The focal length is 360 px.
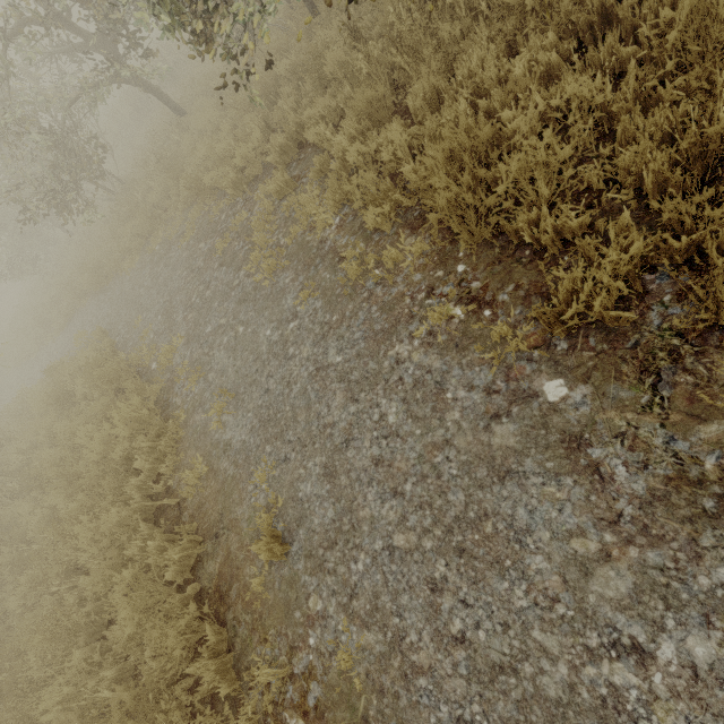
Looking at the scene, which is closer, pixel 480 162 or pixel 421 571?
pixel 421 571

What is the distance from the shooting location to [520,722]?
6.35ft

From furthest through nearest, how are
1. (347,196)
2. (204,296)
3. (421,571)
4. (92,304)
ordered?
(92,304)
(204,296)
(347,196)
(421,571)

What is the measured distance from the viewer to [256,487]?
393cm

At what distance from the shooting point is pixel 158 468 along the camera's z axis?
526 centimetres

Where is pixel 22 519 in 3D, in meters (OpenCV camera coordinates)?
(-6.02, 2.79, 6.41)

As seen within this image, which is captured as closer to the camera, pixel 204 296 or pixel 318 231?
pixel 318 231

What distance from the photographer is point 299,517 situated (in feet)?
11.2

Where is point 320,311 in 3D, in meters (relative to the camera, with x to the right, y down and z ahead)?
(-0.50, -0.61, 4.42)

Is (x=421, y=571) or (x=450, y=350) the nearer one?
(x=421, y=571)

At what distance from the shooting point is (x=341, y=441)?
344 centimetres

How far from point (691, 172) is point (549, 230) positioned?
86 cm

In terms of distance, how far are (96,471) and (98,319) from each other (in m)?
7.68

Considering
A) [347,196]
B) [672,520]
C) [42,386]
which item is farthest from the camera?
[42,386]

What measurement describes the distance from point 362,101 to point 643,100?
11.0ft

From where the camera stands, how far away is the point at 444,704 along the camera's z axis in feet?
7.13

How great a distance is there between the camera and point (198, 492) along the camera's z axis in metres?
4.54

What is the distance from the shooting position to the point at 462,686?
2152 millimetres

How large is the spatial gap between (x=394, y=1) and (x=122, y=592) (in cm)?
794

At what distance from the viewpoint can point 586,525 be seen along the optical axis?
82.0 inches

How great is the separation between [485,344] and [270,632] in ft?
9.99

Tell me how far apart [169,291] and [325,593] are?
7521 millimetres

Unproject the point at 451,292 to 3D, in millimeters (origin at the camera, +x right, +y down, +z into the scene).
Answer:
(805, -623, 3240)
